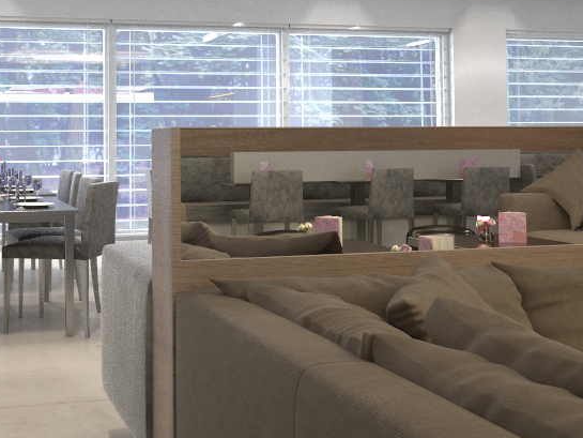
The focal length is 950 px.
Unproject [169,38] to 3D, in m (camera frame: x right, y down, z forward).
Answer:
(-1.17, -1.73, 8.92)

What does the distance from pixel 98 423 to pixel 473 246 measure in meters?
1.51

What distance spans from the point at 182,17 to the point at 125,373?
6.47 metres

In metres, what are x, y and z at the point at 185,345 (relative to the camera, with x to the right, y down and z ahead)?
(-0.24, 0.28, 2.17)

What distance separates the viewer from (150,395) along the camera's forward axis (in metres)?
2.54

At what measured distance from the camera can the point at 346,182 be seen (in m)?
2.44

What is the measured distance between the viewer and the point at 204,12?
29.1ft

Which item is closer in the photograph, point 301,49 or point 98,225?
point 98,225

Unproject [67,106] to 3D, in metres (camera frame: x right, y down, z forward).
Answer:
(-2.08, -1.03, 8.63)

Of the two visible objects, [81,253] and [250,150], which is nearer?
[250,150]

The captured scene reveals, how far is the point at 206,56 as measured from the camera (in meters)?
9.07

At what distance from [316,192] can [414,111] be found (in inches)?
302

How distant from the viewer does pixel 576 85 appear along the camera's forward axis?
1057 cm

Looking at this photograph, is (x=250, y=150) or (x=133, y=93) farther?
(x=133, y=93)

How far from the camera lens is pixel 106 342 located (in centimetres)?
310

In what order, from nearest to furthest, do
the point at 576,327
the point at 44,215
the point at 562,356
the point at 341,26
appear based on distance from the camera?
the point at 562,356 → the point at 576,327 → the point at 44,215 → the point at 341,26

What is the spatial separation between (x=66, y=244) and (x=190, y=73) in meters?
4.59

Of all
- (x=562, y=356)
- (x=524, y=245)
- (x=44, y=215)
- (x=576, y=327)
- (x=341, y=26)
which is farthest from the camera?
(x=341, y=26)

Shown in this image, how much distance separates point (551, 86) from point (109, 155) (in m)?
4.89

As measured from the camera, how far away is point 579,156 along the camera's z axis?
2.68 m

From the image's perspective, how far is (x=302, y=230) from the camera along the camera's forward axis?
7.90ft

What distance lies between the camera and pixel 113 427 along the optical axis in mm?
3298

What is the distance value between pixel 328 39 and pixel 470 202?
7.16 m
